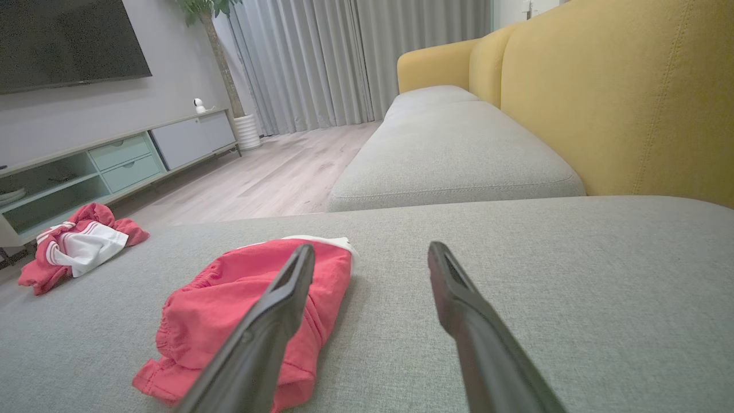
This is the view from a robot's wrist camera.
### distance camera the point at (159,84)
Roughly 244 centimeters.

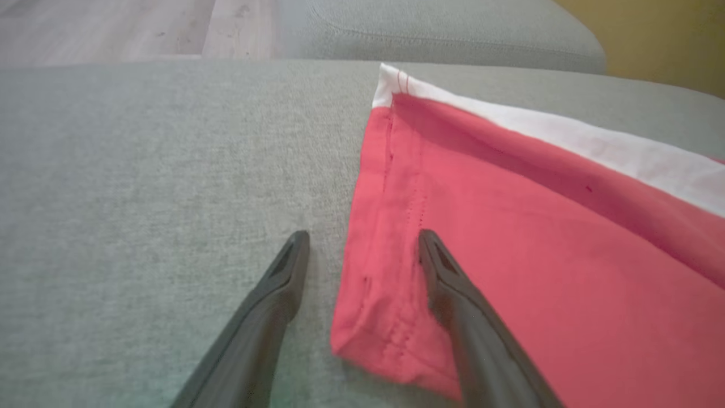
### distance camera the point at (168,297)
Roughly 9 centimeters.

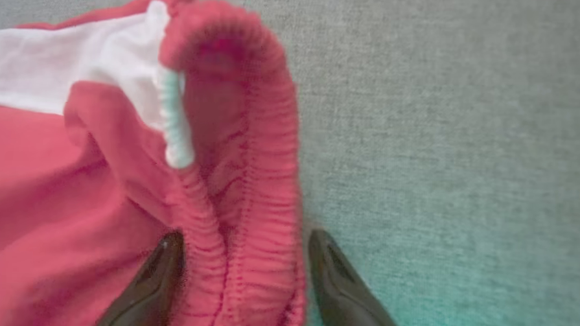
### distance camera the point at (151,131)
Roughly 8 centimeters.

